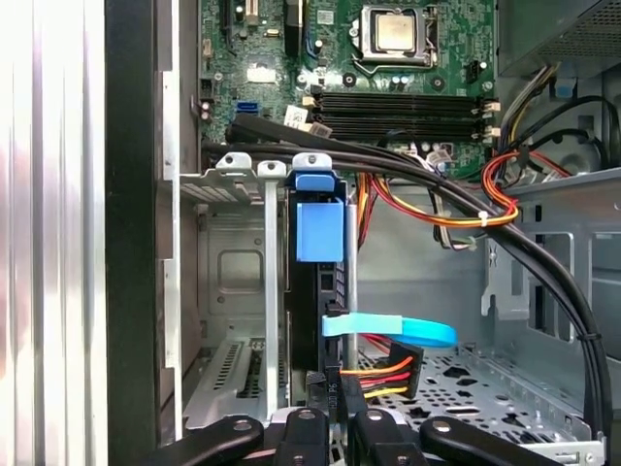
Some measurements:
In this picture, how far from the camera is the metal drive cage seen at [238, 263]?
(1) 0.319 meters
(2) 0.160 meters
(1)
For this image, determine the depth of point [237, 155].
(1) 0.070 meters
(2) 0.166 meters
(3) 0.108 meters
(2)
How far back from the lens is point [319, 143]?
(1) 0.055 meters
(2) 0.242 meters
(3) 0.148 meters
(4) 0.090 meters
(2)
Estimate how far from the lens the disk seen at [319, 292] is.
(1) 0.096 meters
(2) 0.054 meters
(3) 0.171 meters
(3)
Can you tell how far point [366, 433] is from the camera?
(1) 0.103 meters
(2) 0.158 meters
(1)
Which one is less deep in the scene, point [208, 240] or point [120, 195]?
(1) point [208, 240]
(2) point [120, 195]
(2)
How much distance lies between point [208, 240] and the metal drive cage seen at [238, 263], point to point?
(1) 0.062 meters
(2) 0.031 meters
(2)
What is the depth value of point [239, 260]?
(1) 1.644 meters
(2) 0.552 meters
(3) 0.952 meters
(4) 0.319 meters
(4)
